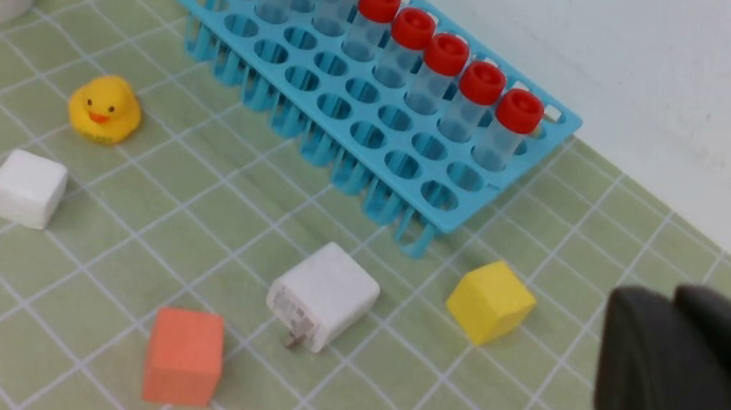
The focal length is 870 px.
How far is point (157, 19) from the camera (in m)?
0.714
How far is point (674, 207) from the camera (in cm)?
72.6
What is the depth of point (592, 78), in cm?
73.5
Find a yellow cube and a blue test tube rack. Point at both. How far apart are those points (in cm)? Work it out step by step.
Yellow cube: at (491, 301), depth ≈ 54.3 cm
Blue test tube rack: at (292, 74), depth ≈ 64.2 cm
Difference across the image ≈ 19.2 cm
Depth difference = 64.2 - 54.3 = 9.9 cm
Distance = √(difference across the image² + depth difference²) = √(19.2² + 9.9²) = 21.6 cm
